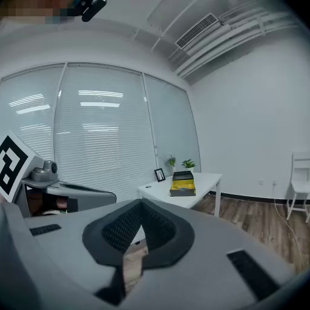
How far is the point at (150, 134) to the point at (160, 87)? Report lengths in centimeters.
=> 94.0
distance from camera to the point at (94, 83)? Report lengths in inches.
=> 30.6
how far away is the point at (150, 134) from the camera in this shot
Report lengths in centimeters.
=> 117.3
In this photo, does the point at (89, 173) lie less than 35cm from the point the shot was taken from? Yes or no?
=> no
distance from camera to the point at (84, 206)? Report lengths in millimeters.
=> 91
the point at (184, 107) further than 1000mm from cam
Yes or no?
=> yes
